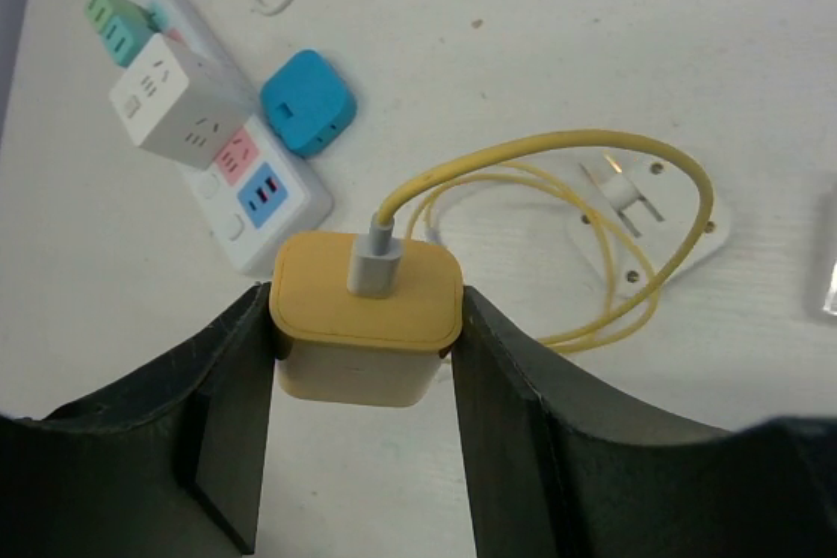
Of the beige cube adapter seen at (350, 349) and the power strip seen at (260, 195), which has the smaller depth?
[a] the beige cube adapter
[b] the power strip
a

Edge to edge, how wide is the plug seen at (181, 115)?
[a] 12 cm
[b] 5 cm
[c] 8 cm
c

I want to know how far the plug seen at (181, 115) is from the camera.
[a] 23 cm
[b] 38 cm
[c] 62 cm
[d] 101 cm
b

